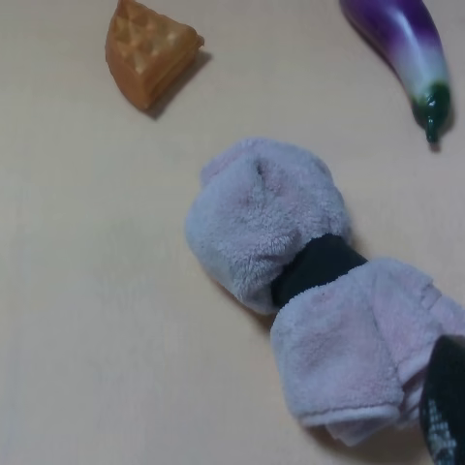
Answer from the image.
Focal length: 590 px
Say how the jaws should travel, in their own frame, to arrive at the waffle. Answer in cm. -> Should be 0.8 cm to the left, 2.9 cm up and 39.4 cm forward.
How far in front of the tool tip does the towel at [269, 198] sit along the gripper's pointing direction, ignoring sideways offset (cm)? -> Around 19.8 cm forward.
